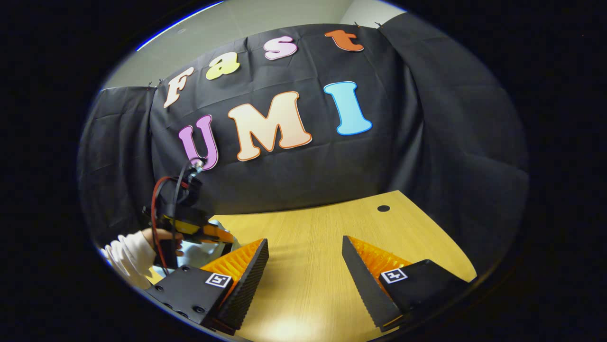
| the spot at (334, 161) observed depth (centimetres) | 69 |
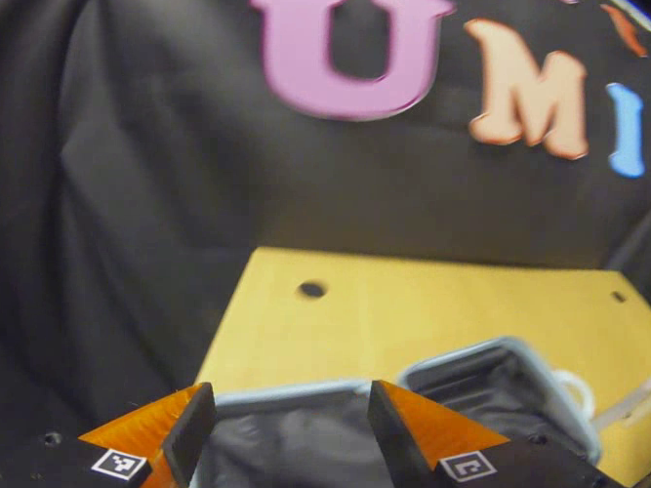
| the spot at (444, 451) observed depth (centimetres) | 8 |
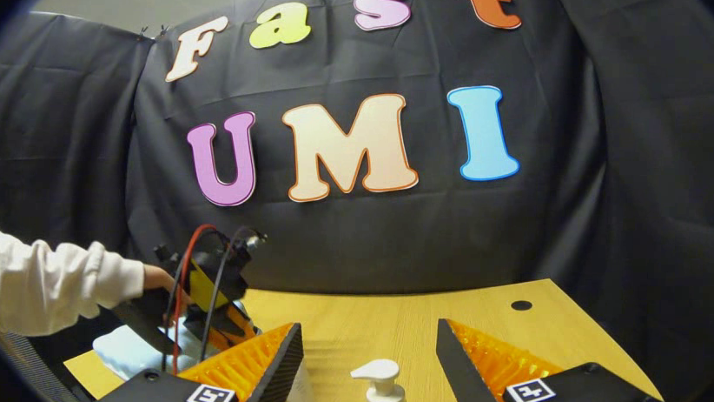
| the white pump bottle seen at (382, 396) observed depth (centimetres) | 23 |
